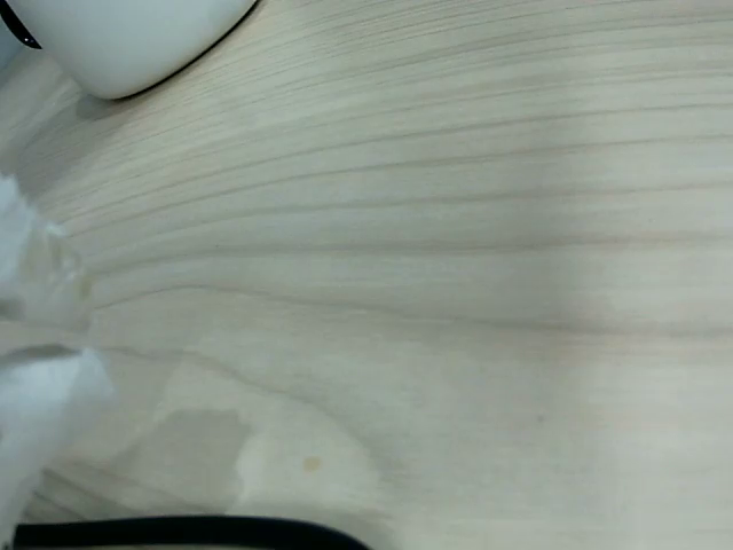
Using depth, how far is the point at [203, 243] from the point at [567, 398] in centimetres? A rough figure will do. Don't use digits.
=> eight centimetres
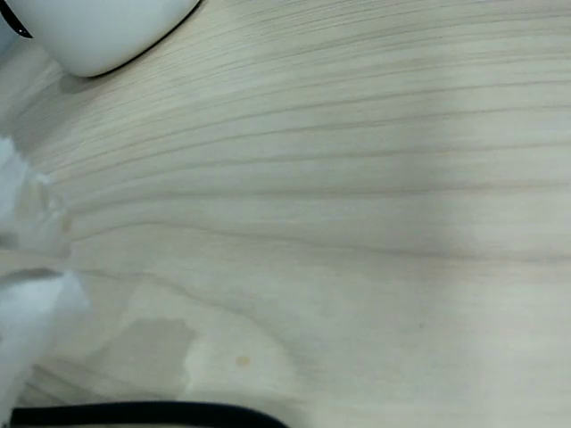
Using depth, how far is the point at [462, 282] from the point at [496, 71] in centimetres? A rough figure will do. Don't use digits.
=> five centimetres
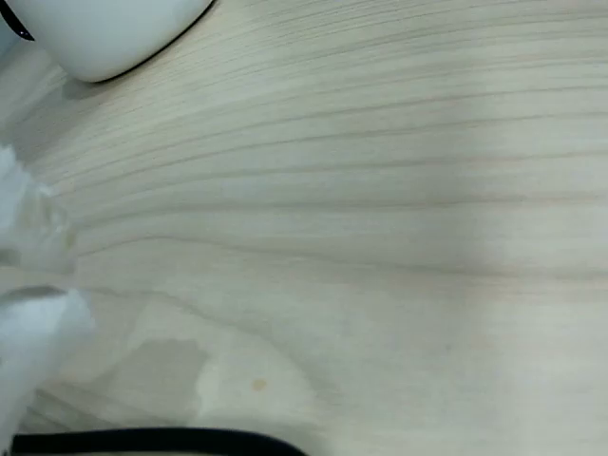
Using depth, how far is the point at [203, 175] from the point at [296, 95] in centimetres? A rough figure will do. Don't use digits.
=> three centimetres
